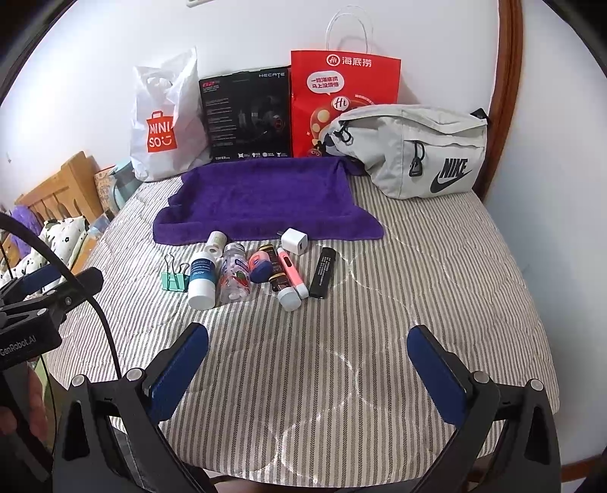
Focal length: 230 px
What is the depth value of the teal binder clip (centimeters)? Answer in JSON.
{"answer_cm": 29.2}
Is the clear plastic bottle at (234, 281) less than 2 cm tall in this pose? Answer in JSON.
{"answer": false}
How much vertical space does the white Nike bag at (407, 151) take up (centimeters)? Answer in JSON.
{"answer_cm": 17.3}
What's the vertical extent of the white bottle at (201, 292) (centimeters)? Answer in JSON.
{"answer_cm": 3.4}
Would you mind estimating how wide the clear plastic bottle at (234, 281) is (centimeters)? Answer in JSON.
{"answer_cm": 3.7}
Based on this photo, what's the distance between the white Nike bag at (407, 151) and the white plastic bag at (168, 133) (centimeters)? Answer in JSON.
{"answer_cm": 50.2}
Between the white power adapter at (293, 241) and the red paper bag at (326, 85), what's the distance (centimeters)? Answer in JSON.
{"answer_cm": 33.2}
